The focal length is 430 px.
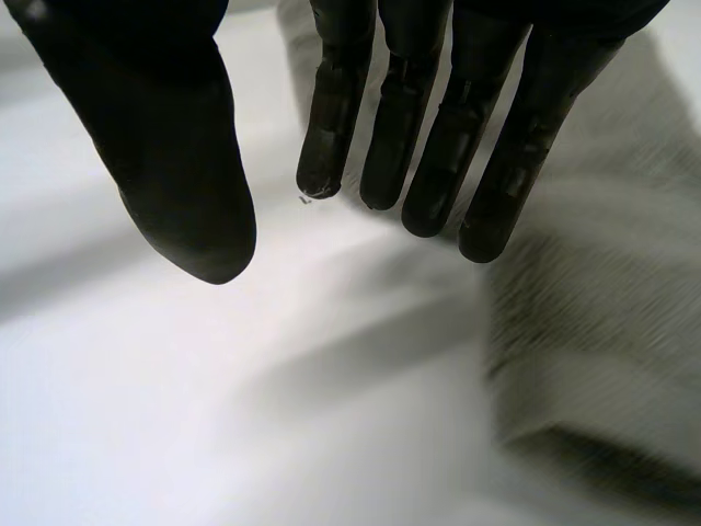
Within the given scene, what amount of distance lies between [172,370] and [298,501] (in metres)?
0.129

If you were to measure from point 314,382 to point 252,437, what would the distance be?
0.055 metres

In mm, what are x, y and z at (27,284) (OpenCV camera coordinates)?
(-269, 21, 361)

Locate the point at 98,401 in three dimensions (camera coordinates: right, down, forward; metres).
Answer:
(-0.181, 0.104, 0.312)

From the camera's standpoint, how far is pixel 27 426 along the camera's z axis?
0.308 metres

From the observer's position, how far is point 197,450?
0.292 metres

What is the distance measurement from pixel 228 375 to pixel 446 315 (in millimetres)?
166

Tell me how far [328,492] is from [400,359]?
0.099m

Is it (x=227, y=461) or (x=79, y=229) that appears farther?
(x=79, y=229)

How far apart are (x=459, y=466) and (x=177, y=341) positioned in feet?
0.720

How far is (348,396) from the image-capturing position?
0.302m

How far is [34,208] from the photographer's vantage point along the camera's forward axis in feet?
1.308

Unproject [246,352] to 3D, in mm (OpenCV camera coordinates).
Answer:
(-74, 69, 321)

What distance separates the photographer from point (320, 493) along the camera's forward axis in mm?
276

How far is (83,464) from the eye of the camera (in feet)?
0.961

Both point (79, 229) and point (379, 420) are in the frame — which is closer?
point (379, 420)

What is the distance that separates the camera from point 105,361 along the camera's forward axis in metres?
0.325

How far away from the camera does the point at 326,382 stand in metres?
0.307

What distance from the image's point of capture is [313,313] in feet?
1.084

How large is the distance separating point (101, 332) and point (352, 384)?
0.201m
